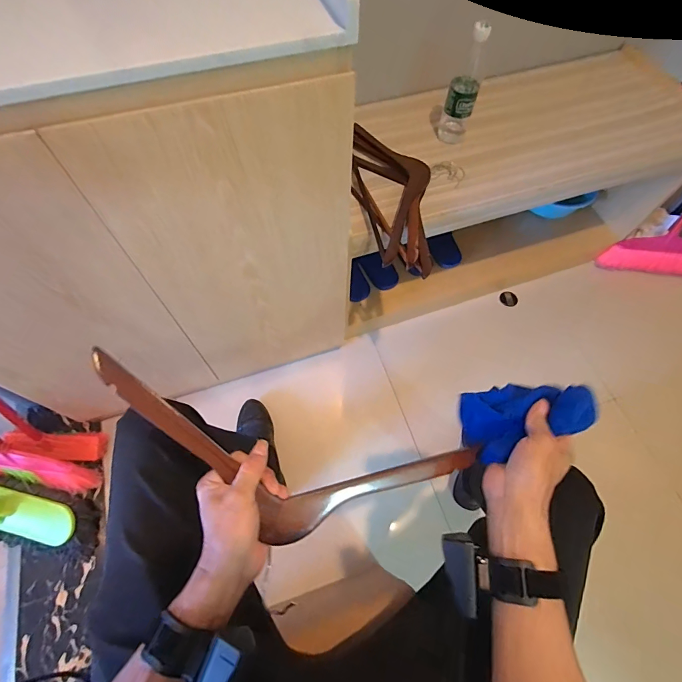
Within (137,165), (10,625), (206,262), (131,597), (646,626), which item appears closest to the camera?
(131,597)

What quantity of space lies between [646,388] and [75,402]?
5.865 ft

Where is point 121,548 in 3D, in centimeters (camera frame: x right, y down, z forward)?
(-25.4, 24.0, 43.8)

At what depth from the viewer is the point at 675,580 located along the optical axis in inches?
43.56

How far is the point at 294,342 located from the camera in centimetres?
100.8

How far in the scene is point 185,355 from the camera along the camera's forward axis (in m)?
0.884

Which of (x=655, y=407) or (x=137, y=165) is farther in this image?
(x=655, y=407)

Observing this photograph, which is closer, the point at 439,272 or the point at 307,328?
the point at 307,328

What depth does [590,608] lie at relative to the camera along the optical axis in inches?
50.86

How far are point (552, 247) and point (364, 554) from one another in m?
1.101

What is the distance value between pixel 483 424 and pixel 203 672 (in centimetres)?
35.1

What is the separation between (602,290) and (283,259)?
4.022ft

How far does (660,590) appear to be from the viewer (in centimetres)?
112.9

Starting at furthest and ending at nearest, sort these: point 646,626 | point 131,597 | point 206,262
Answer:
point 646,626, point 206,262, point 131,597

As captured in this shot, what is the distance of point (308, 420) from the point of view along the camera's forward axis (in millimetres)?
1059

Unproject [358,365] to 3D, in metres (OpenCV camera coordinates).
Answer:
(0.050, 0.071, 1.115)

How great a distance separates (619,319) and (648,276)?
0.190 metres

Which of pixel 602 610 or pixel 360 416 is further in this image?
pixel 602 610

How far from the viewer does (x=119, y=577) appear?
42.4 centimetres

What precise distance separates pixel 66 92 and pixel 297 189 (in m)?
0.283

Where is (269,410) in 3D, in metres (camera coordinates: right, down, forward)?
(-0.197, 0.191, 1.053)

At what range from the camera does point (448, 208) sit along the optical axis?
815 millimetres

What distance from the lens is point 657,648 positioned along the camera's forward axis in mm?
1075
